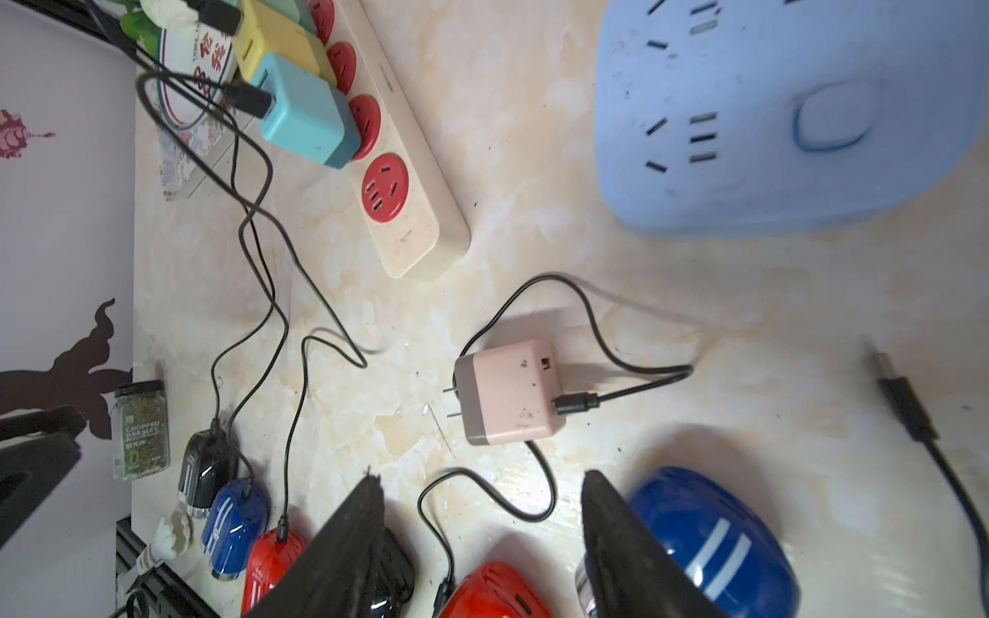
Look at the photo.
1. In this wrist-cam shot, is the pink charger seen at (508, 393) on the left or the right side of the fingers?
right
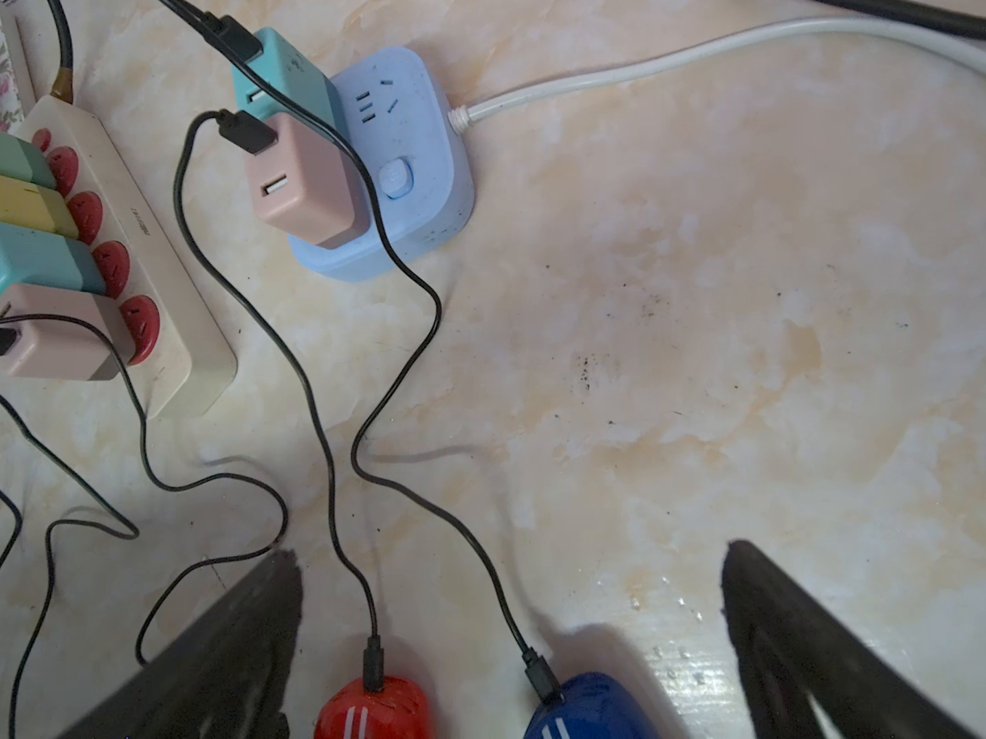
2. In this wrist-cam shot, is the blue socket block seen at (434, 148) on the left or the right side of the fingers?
left
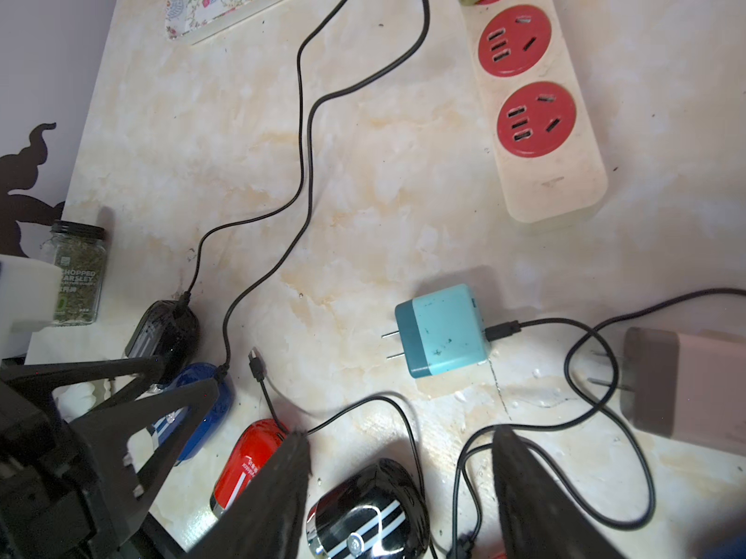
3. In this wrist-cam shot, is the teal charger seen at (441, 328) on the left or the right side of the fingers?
right
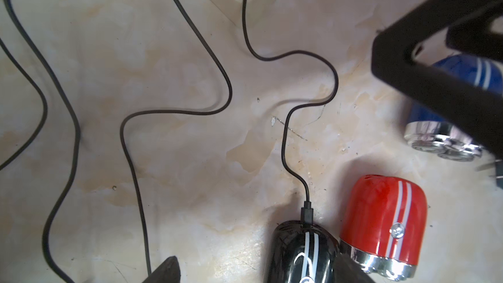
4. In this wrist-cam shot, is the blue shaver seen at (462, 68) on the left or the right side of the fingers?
right
